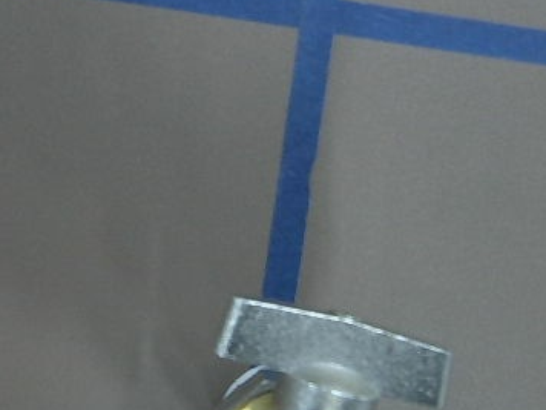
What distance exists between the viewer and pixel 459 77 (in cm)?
20.4

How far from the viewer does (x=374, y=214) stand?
8.13 inches

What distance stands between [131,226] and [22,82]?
0.050 meters

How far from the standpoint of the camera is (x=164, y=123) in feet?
0.651

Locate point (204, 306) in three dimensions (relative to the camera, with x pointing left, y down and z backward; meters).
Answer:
(0.020, 0.029, -0.205)

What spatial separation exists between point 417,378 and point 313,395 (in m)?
0.025

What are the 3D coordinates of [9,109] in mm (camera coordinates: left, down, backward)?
(73, -26, -194)

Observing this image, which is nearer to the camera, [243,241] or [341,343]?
[341,343]

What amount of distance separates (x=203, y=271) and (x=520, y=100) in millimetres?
104

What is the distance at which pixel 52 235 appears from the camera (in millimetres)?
199

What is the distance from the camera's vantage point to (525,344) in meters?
0.214

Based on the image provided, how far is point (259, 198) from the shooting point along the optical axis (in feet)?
0.667

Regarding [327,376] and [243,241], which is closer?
[327,376]

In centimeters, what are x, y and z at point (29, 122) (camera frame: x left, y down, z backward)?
(6.7, -2.3, -19.5)

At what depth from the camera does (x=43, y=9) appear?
0.192m

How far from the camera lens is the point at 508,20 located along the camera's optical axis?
0.668 feet

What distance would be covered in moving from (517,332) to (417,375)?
0.063 meters

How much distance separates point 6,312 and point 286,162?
0.089 metres

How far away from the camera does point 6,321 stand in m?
0.201

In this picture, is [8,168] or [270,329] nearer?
[270,329]
